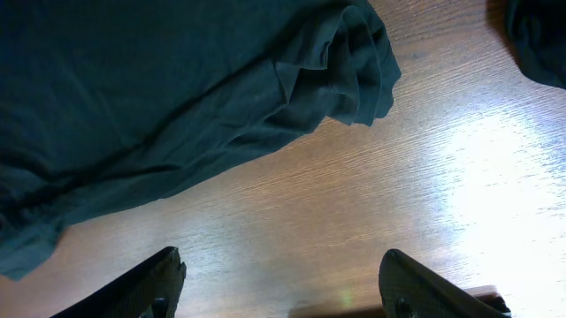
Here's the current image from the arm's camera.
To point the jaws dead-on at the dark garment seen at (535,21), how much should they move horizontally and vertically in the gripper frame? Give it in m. 0.189 right, 0.076 up
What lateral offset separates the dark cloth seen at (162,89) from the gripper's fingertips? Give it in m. 0.126 left
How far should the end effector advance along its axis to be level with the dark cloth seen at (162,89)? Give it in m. 0.231
